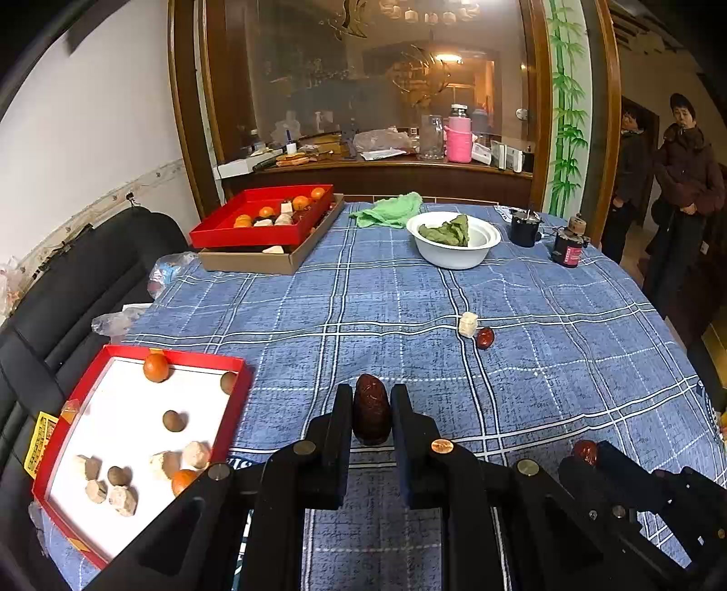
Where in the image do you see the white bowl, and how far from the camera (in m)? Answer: (x=454, y=257), 0.388 metres
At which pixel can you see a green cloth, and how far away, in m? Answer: (x=390, y=214), 0.554 metres
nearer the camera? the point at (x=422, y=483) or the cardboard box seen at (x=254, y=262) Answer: The point at (x=422, y=483).
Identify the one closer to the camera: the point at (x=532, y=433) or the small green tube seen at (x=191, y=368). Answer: Small green tube not found.
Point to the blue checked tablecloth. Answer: (x=363, y=291)
